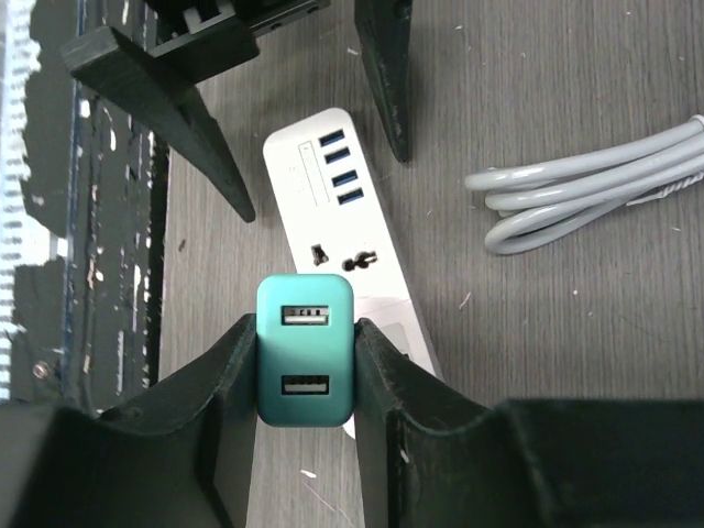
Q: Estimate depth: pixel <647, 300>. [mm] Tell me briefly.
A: Roughly 228 millimetres from the viewpoint.
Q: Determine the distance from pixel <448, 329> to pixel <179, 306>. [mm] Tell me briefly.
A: Somewhere around 156 millimetres.
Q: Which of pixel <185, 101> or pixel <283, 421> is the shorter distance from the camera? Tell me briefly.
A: Going with pixel <283, 421>.
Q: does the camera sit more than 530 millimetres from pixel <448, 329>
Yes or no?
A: no
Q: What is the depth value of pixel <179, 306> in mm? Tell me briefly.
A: It's 279 millimetres away.
